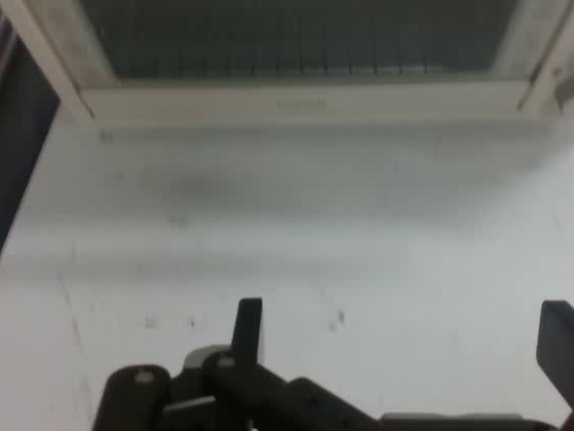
What's the camera depth reading for the point at x=501, y=241 in inches? Leave out the unit. 21.5
distance from camera to the point at x=220, y=327 in inches? Leave out the unit. 20.9
For this image, determine the depth of the point at x=7, y=391. (Unit: inches) Leave out the unit. 20.6
